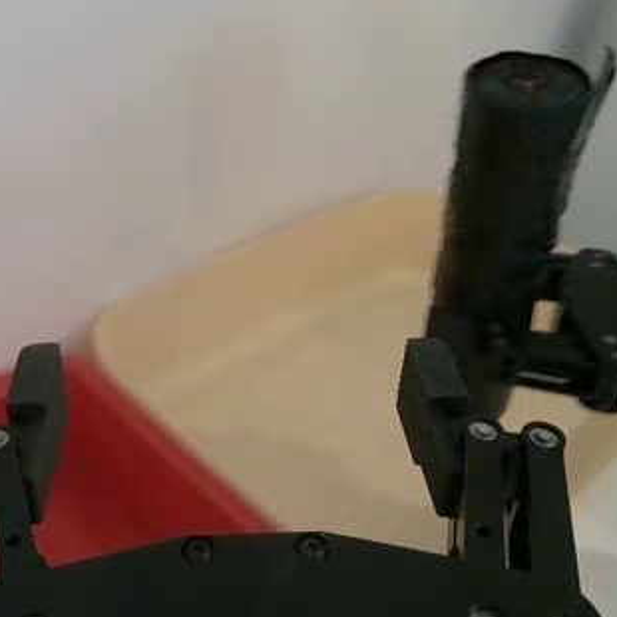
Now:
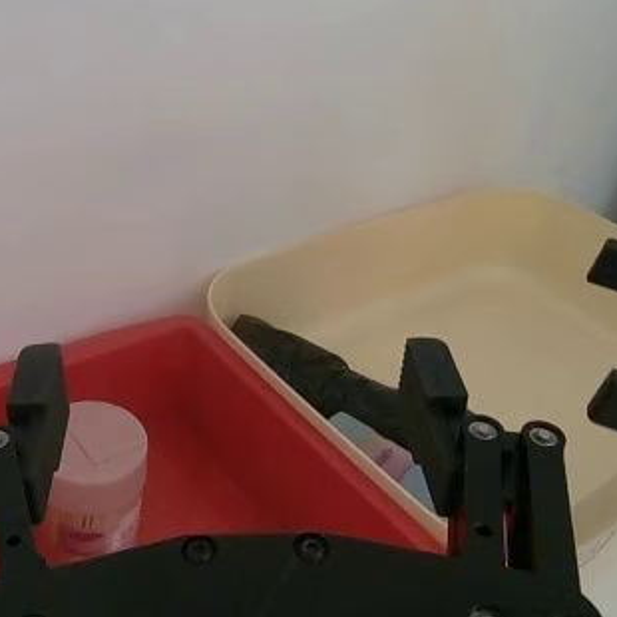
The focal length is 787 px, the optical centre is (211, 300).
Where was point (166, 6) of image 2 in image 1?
[10, 42]
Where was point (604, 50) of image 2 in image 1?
[488, 46]
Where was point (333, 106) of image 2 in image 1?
[211, 127]
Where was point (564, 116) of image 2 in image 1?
[455, 113]
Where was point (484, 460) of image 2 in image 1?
on the gripper
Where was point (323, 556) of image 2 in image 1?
on the gripper
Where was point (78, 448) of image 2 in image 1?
out of view
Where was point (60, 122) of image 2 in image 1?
out of view
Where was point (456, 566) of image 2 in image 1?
on the gripper
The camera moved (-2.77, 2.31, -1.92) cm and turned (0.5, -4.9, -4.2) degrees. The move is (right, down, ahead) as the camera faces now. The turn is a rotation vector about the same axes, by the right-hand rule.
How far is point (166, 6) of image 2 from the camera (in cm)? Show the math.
Same point in image 1: (10, 42)
Lens distortion: small
With the camera's turn undone = (10, 42) rotated by (-0.5, 4.9, 4.2) degrees = (99, 43)
Disparity in x = 99 − 166 = -67 px
Pixels from centre = 99 − 211 = -112 px
Depth = (focal length × move right − pixels from centre × move ahead) ÷ disparity = (787 × (-2.77) − (-112) × (-1.92)) ÷ (-67) = (-2179.99 − 215.04) ÷ (-67) = -2395.03 ÷ (-67) = 35.7 cm
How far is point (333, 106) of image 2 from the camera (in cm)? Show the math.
Same point in image 1: (211, 127)
Lens distortion: small
With the camera's turn undone = (211, 127) rotated by (-0.5, 4.9, 4.2) degrees = (291, 136)
Disparity in x = 291 − 333 = -42 px
Pixels from centre = 291 − 211 = 80 px
Depth = (focal length × move right − pixels from centre × move ahead) ÷ disparity = (787 × (-2.77) − 80 × (-1.92)) ÷ (-42) = (-2179.99 − (-153.6)) ÷ (-42) = -2026.39 ÷ (-42) = 48.2 cm
